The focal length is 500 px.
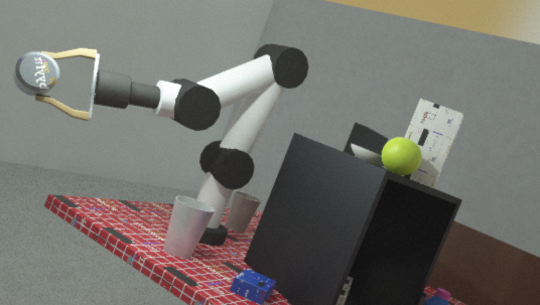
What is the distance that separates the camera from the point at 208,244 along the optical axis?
46.29 inches

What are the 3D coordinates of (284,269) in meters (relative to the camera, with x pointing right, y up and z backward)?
(0.031, -0.245, -1.034)

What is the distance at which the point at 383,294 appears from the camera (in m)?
1.119

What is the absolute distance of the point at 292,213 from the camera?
1061 mm

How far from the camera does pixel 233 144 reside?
1183 mm

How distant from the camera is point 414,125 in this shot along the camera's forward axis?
3.365 feet

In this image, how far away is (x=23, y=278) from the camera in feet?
7.892

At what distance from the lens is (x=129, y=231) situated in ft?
3.523

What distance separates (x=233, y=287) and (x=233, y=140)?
37.6 cm

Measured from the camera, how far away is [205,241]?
3.841ft

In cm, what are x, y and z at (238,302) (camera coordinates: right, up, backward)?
(-5.7, -27.2, -89.8)

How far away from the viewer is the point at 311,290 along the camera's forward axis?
3.132 ft

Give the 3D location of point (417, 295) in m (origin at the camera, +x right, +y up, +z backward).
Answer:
(0.320, -0.311, -1.047)

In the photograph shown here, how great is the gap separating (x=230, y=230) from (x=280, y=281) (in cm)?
39.1
